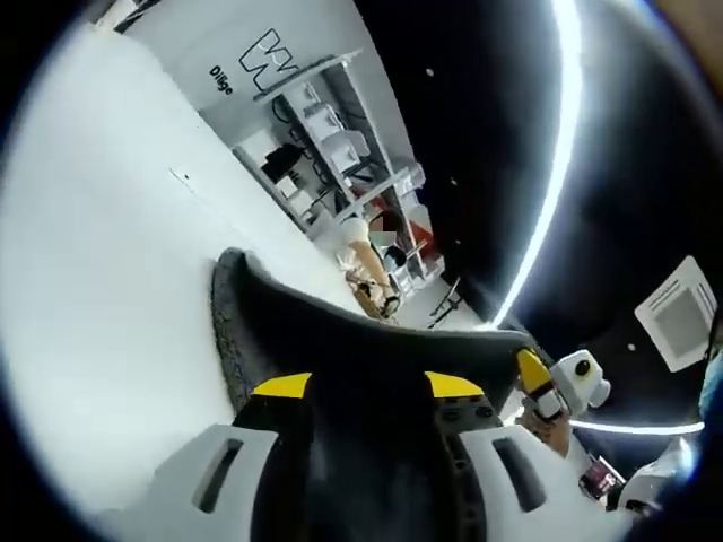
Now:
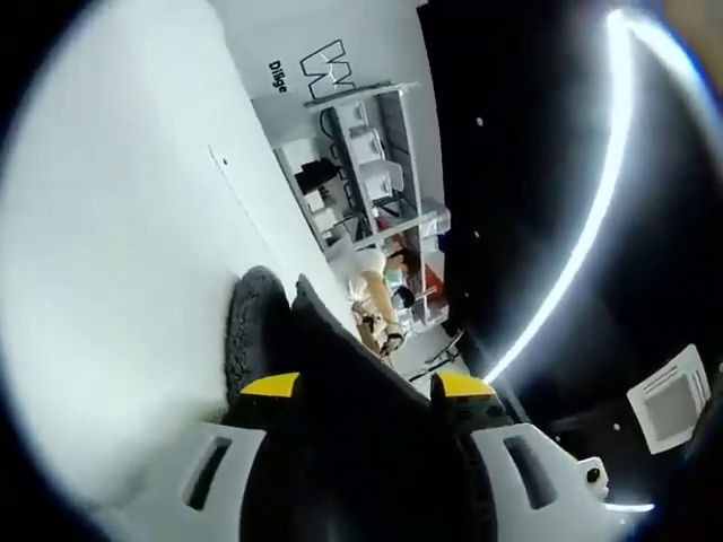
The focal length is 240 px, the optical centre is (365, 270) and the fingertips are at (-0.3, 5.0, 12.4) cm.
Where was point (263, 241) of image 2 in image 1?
[238, 234]
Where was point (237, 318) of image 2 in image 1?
[223, 306]
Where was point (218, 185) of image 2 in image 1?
[186, 198]
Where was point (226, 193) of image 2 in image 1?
[196, 205]
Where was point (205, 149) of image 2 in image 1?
[166, 172]
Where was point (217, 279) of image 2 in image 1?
[201, 280]
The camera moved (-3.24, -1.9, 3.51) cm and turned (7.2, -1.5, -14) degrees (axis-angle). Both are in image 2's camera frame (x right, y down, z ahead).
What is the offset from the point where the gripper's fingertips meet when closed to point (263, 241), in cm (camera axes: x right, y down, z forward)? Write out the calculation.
In image 1: (238, 234)
Lens distortion: too large to triangulate
Depth ≈ 29.0 cm
Right of the camera ≈ -13.1 cm
Down from the camera ≈ -3.9 cm
Offset = (right, down, depth) - fingertips = (-13.1, -3.9, 29.0) - (-0.3, 5.0, 12.4) = (-12.8, -8.9, 16.6) cm
Between the fingers? no
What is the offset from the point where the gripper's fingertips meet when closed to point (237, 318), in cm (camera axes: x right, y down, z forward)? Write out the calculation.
In image 1: (223, 306)
Lens distortion: too large to triangulate
Depth ≈ 13.6 cm
Right of the camera ≈ -8.2 cm
Down from the camera ≈ 3.1 cm
Offset = (right, down, depth) - fingertips = (-8.2, 3.1, 13.6) - (-0.3, 5.0, 12.4) = (-7.9, -1.9, 1.2) cm
Between the fingers? no
